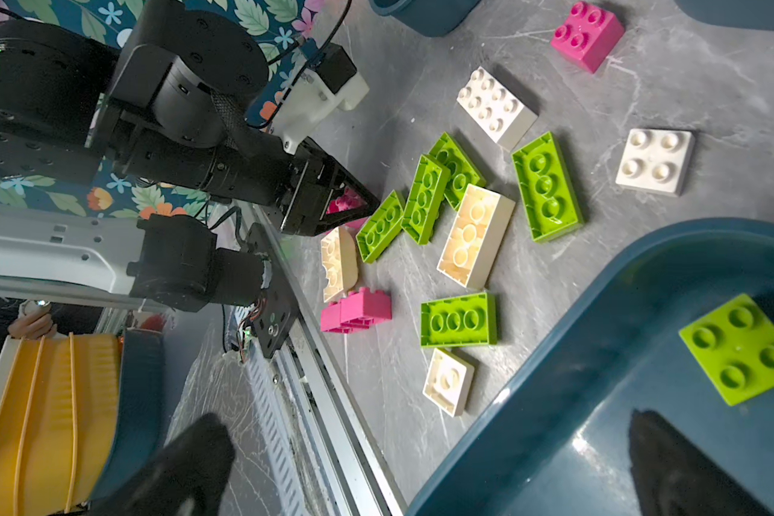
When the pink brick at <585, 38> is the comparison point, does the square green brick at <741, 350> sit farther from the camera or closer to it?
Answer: closer
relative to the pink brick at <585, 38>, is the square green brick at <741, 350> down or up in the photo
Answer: down
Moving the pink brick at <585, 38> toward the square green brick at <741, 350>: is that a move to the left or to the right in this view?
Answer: right
